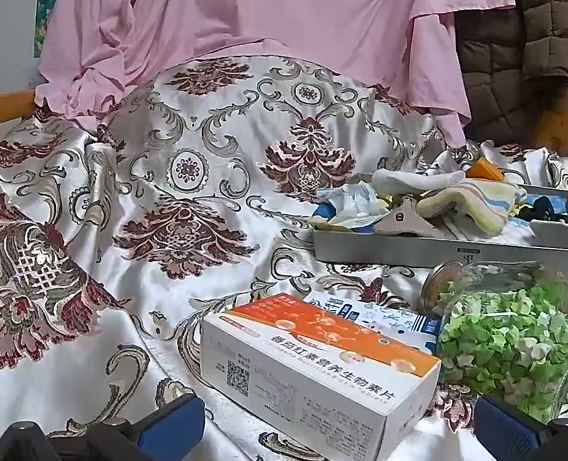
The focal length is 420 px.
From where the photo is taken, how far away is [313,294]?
13.54 inches

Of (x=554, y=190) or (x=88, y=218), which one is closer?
(x=88, y=218)

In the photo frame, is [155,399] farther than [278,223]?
No

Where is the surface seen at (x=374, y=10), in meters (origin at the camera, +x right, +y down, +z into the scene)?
(0.239, -0.653, 1.085)

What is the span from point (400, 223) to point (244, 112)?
40.1 cm

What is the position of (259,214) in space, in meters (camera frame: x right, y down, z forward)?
(-0.033, -0.022, 0.575)

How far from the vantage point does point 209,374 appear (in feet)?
0.821

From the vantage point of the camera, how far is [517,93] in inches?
30.93

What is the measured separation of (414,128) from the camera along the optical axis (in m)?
0.772

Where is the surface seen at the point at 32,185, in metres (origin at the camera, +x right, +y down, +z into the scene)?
(-0.260, -0.056, 0.375)

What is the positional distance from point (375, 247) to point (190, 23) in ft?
3.134

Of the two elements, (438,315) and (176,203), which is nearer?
(438,315)

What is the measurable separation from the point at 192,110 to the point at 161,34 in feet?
1.707

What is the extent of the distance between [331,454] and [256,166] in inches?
20.71

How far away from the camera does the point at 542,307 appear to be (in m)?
0.277

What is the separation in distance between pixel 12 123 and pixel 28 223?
59.6 cm

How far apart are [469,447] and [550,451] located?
0.178 m

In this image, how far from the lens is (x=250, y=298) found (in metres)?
0.350

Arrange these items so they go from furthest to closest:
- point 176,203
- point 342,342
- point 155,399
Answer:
point 176,203 > point 342,342 > point 155,399

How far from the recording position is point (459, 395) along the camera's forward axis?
0.247m

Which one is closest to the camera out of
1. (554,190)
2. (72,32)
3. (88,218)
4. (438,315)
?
(438,315)

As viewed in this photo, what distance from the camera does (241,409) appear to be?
0.761ft

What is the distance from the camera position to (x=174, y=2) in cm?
103.1
